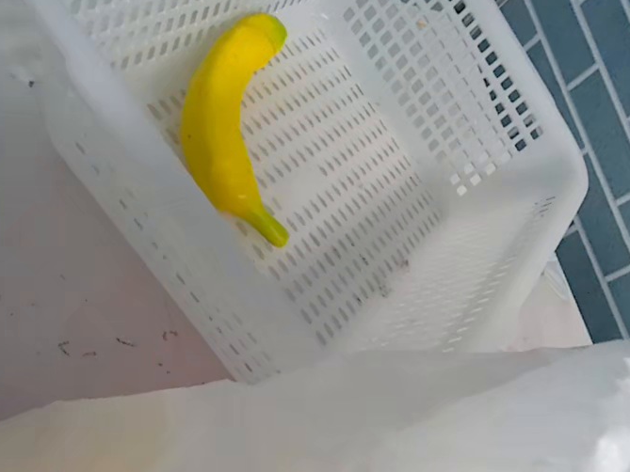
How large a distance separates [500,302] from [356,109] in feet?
0.730

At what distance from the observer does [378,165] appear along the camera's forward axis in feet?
1.674

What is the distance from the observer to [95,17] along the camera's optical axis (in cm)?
34.2

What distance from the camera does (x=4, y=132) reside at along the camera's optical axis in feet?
1.124

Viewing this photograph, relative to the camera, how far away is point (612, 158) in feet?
2.146

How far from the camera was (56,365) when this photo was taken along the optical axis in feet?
0.993

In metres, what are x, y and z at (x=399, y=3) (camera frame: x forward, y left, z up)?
(0.508, -0.064, 0.155)

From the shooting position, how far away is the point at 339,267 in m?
0.439

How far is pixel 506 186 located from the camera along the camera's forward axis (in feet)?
1.655

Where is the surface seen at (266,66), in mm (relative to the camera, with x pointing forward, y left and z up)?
(482, 33, 106)

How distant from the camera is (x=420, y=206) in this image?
52.2 centimetres

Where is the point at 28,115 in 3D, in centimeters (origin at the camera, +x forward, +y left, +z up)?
(35.5, 14.8, 5.4)

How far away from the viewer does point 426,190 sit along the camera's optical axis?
536mm

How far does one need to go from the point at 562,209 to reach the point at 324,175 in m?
0.168
